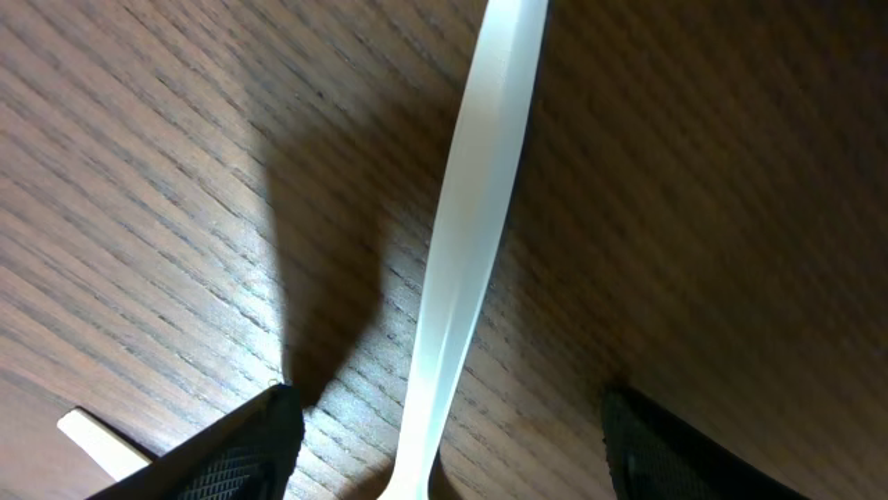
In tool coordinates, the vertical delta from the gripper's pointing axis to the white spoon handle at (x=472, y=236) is 4cm up.
